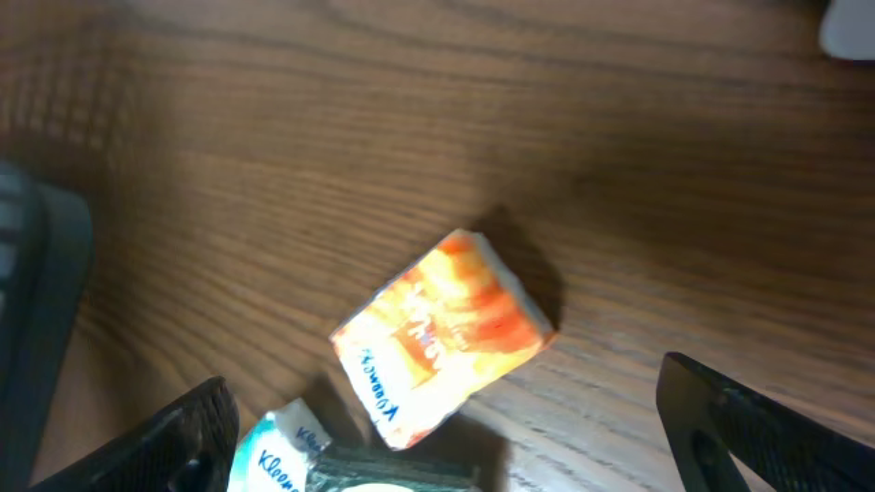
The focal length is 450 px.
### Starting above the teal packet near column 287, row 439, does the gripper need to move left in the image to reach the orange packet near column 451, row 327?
no

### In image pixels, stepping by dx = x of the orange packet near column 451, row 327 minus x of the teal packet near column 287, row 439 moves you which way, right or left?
right

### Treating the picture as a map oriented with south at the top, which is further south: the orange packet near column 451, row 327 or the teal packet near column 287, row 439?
the orange packet

